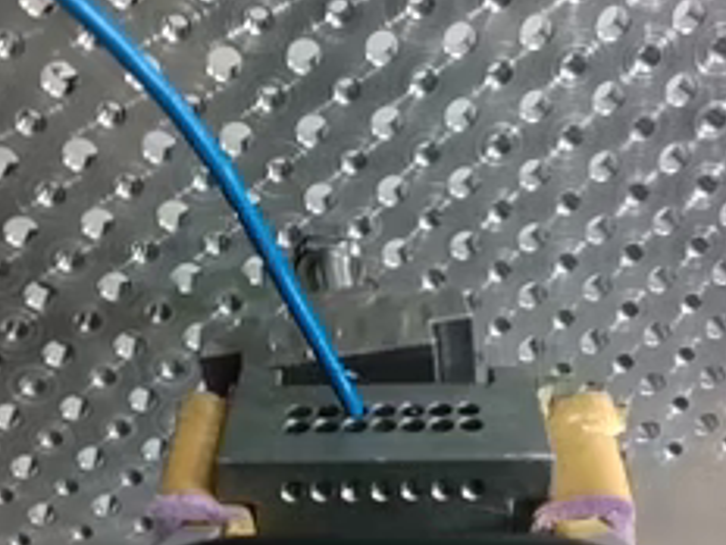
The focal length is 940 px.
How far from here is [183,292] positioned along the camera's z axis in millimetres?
270

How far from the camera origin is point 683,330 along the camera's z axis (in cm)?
29.5

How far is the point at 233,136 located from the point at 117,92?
0.031 meters

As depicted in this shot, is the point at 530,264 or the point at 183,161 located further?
the point at 530,264

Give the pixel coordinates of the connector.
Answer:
(377,436)

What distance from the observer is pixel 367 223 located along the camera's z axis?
0.265 metres

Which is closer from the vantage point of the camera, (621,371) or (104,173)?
(104,173)

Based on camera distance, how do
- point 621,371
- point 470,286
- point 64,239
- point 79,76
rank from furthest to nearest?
point 621,371 → point 470,286 → point 64,239 → point 79,76

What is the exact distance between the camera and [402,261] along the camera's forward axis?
0.273m

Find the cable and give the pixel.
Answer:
[186, 123]

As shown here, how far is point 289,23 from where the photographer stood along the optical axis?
23.5 centimetres

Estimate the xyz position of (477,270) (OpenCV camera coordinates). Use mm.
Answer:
(34, 0, 276)

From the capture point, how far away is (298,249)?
0.265m

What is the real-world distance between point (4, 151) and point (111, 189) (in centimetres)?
2.8

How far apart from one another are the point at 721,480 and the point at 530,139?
156 millimetres

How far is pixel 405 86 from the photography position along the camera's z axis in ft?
0.806

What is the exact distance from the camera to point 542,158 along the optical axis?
0.260m

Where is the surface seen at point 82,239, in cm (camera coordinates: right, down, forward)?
(-7.6, -0.9, 25.8)

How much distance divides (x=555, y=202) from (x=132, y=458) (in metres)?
0.153
